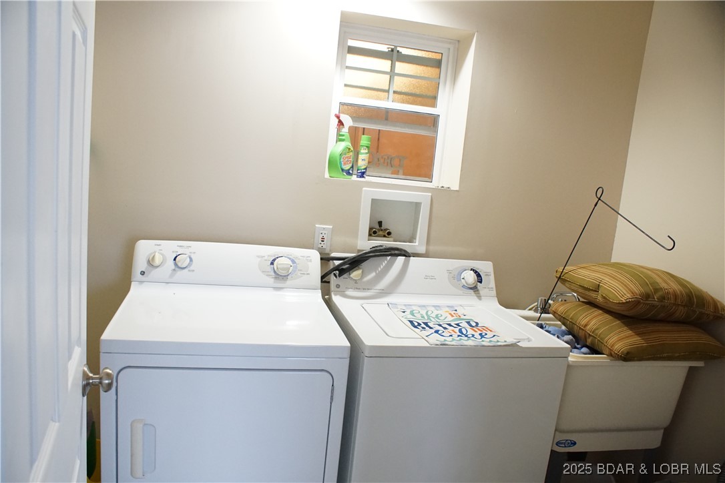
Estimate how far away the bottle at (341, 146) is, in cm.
230.8
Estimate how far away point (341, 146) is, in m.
2.275
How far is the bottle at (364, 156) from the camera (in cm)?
237.6
